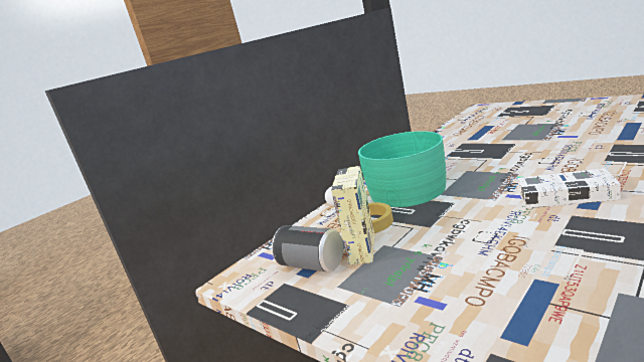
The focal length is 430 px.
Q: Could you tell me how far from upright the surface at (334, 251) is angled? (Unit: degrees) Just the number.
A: 0
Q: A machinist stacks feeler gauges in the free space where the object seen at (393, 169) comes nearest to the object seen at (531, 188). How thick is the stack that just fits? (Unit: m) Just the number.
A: 0.147
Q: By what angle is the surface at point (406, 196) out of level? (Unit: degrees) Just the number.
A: 83
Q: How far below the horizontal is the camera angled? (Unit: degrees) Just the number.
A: 19
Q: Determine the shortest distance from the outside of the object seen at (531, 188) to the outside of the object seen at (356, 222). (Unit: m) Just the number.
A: 0.281
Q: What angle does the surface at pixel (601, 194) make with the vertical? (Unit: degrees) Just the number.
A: 0
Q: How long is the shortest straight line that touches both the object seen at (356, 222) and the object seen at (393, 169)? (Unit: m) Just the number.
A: 0.113
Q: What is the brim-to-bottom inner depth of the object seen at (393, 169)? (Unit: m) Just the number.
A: 0.107
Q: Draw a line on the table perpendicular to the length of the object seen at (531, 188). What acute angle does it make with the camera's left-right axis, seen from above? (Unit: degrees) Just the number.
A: 71
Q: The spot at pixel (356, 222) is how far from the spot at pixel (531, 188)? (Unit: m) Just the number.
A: 0.342
